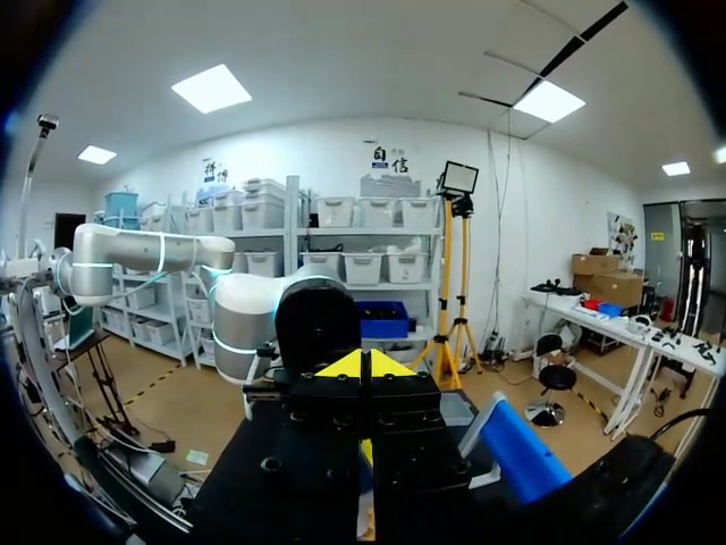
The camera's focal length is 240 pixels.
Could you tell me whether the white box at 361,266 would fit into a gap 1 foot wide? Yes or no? Yes
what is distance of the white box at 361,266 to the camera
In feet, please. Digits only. 5.6
